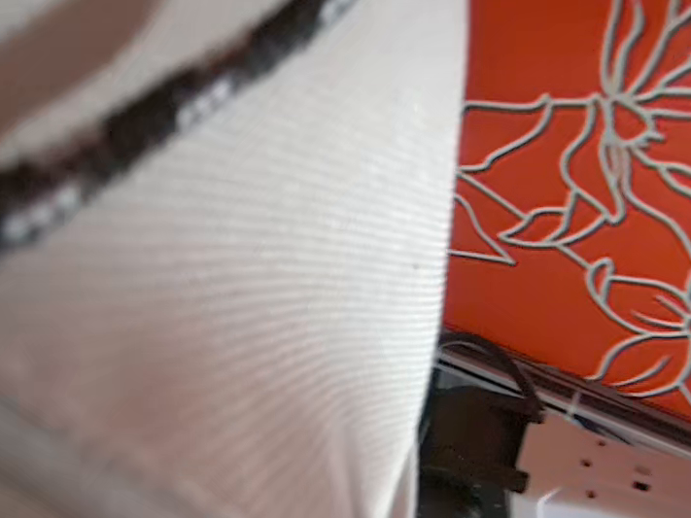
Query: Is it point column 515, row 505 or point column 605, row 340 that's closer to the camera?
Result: The nearer one is point column 515, row 505.
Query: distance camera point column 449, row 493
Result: 479 mm, roughly.
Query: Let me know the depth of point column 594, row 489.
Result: 454 mm or so.
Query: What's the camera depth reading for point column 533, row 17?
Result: It's roughly 589 mm from the lens.
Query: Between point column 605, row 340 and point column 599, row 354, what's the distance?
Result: Around 24 mm, point to point.
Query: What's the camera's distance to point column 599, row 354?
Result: About 783 mm from the camera.
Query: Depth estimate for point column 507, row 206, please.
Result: Somewhere near 712 mm.
